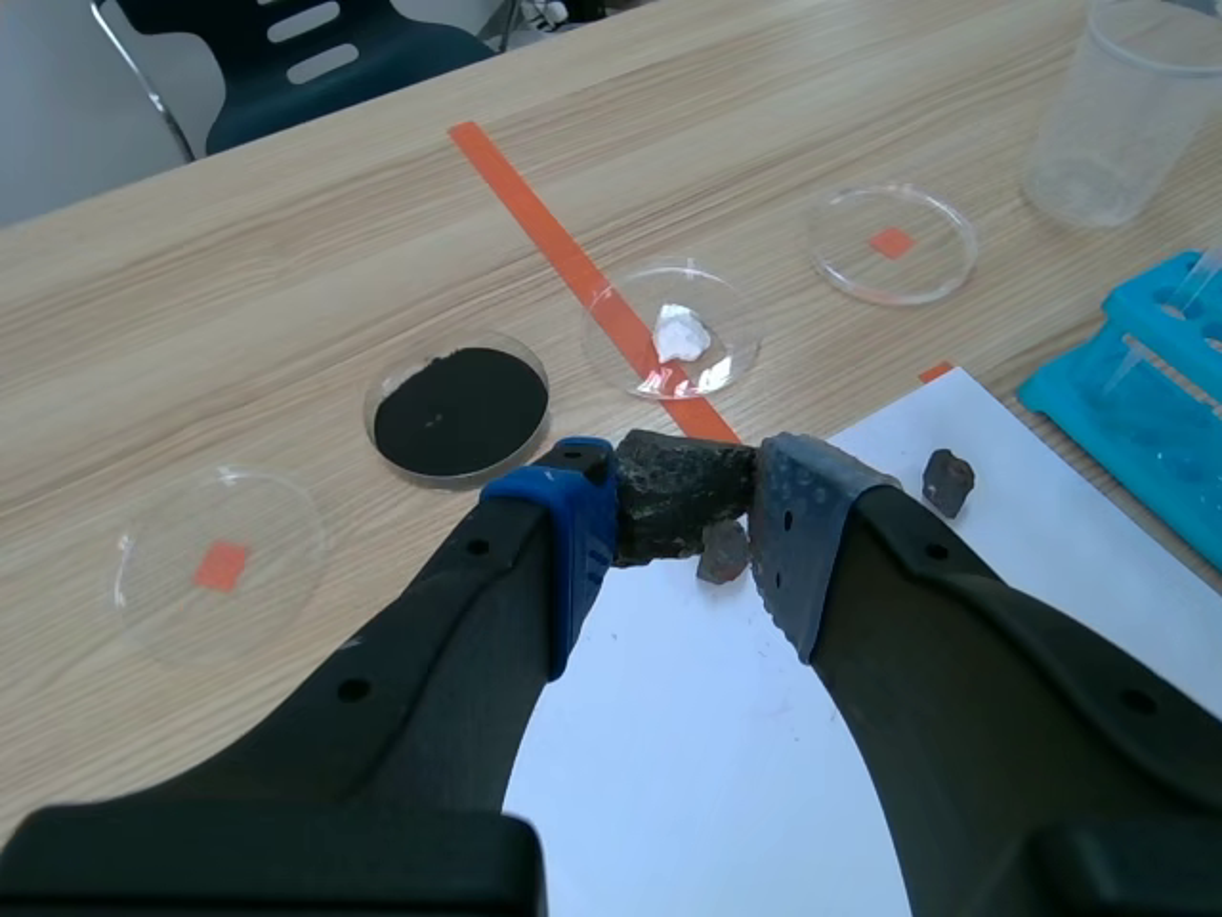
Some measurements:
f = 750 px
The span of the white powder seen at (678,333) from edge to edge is 3 cm.
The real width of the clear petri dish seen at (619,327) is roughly 9 cm.
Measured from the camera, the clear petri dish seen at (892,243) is 41 cm away.
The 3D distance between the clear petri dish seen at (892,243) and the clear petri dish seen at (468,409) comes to 25 cm.
